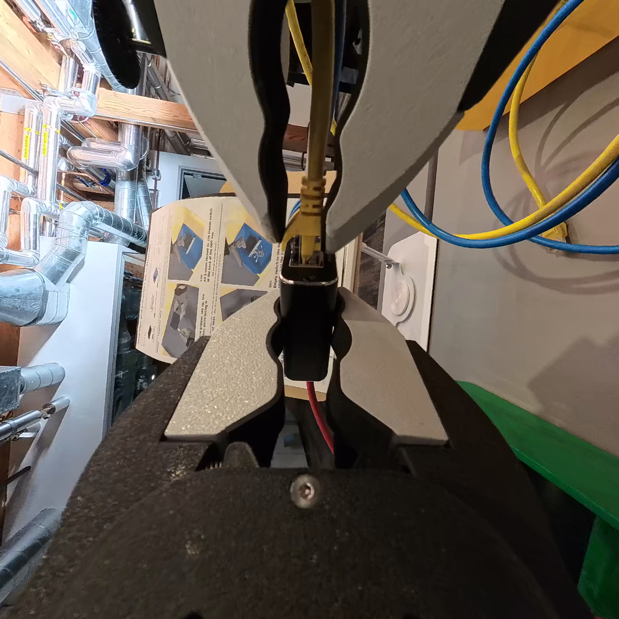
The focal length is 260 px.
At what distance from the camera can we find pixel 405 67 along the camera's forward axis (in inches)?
2.04

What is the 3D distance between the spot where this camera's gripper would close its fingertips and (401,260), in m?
0.396

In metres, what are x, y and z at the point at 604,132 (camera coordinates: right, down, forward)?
(0.229, -0.137, 0.201)

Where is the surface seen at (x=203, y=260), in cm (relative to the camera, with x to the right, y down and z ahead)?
(-17.2, -7.9, 42.4)

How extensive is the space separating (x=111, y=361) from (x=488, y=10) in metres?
3.150

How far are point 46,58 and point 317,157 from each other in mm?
3530

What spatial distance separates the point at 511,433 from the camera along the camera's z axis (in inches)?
6.62

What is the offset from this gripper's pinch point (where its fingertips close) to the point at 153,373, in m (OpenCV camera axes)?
(-2.549, 1.063, 4.114)

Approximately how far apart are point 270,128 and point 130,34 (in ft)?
7.665

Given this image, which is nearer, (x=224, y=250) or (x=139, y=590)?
(x=139, y=590)

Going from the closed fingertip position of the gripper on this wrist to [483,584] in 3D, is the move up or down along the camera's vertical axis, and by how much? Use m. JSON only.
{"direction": "down", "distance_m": 0.050}

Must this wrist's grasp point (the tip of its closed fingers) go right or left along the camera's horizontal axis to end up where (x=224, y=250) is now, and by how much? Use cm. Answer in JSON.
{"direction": "left", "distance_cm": 13.3}

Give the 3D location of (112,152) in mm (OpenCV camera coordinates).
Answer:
(-2004, -1600, 2649)

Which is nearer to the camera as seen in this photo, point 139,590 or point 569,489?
point 139,590

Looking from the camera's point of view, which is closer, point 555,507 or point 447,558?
point 447,558

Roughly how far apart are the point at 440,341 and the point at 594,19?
1.022ft

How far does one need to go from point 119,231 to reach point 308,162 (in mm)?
3339

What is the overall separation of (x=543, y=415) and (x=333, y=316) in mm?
245

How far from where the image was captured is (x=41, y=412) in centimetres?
212.0

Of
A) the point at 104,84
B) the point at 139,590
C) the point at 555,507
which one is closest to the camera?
the point at 139,590

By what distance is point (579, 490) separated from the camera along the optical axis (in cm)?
11.7

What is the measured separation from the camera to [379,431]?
64mm

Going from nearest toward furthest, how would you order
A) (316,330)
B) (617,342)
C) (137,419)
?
(137,419) < (316,330) < (617,342)

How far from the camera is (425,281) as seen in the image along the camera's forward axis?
0.411 m

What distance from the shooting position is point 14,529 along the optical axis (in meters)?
2.351

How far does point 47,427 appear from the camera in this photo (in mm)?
2390

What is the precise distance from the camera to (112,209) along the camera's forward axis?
3588mm
